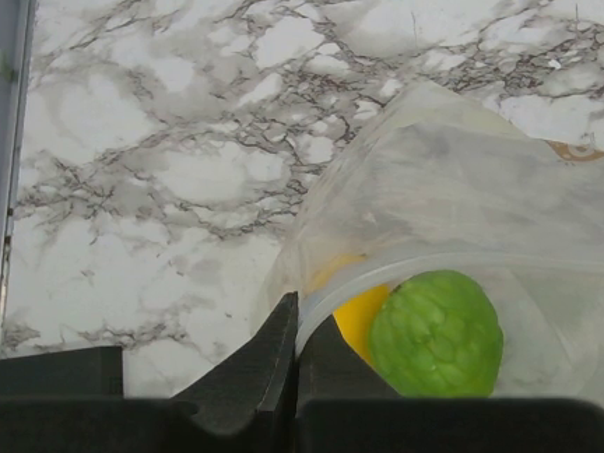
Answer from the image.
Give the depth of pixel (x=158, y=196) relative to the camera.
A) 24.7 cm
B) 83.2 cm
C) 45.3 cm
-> C)
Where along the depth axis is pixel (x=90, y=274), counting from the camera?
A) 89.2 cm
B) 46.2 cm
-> B)
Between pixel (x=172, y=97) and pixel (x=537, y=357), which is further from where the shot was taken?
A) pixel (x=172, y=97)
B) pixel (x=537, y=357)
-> A)
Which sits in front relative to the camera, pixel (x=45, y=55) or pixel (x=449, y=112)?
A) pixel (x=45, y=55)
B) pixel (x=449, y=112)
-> B)
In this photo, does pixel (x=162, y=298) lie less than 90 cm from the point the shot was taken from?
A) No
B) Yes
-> B)
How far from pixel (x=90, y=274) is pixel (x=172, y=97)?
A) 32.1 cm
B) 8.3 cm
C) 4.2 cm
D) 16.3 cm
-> D)
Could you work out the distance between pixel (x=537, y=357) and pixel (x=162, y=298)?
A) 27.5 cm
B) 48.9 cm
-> A)
